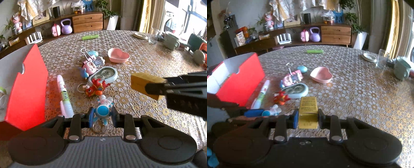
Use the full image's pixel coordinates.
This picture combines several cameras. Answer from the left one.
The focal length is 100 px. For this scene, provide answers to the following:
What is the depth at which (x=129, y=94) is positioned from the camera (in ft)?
0.72

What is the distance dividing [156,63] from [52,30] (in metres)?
1.54

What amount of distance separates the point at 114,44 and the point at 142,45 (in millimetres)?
137

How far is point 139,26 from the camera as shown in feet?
4.43

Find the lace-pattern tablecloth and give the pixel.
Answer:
[149, 61]

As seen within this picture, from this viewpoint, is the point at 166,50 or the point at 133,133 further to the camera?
the point at 166,50

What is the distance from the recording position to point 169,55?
14.07 inches

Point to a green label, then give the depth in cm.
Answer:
(64, 94), 19.9 cm

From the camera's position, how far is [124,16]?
1385 millimetres

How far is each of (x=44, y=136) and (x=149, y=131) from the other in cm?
7.7

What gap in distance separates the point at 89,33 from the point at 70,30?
3.628ft

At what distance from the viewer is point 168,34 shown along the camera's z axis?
0.39 m

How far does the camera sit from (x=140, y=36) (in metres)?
0.47

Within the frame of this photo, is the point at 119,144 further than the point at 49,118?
No

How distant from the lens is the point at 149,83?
0.14 metres

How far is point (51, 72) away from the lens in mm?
269

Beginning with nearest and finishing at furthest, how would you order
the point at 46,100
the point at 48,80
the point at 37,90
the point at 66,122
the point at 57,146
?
the point at 57,146 < the point at 66,122 < the point at 37,90 < the point at 46,100 < the point at 48,80

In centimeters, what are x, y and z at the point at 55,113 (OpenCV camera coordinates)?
(-10.1, 5.9, 18.5)

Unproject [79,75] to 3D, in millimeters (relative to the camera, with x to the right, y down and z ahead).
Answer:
(-64, -30, 261)
